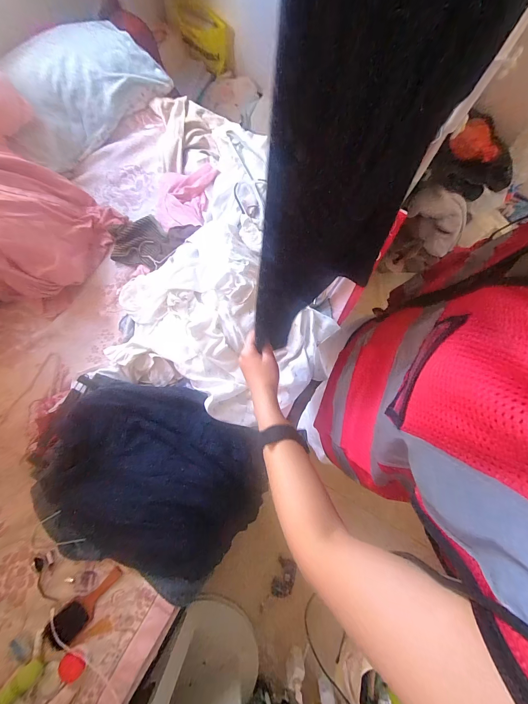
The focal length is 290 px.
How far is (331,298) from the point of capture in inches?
37.56

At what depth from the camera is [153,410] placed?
2.704 ft

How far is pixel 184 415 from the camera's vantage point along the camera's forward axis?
84.2 centimetres

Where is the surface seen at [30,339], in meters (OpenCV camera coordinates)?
(-0.742, -0.039, 0.927)

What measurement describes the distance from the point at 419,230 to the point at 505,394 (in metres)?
1.29

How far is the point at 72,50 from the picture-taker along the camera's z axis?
3.061 feet

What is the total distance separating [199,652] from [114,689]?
1.384 feet

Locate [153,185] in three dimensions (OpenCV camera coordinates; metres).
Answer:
(-0.393, -0.593, 1.042)

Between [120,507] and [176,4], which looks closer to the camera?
[120,507]

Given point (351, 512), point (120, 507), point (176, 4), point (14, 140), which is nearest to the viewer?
point (351, 512)

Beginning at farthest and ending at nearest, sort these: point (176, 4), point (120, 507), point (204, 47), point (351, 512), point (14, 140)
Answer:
point (204, 47), point (176, 4), point (14, 140), point (120, 507), point (351, 512)

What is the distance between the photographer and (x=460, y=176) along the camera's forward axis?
111.1 cm

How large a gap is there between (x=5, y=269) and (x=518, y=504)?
3.590ft

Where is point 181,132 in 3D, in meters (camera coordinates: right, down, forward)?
(-0.289, -0.769, 1.025)

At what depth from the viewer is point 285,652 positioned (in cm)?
112.8

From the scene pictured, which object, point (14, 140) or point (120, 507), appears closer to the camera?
point (120, 507)

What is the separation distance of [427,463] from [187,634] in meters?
1.34

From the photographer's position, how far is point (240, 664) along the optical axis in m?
1.09

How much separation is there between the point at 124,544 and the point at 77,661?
0.968 ft

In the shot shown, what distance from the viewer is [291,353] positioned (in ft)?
3.01

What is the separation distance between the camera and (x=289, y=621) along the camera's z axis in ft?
3.97

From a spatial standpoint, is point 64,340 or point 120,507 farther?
point 64,340

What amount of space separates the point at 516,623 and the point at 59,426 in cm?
98.4
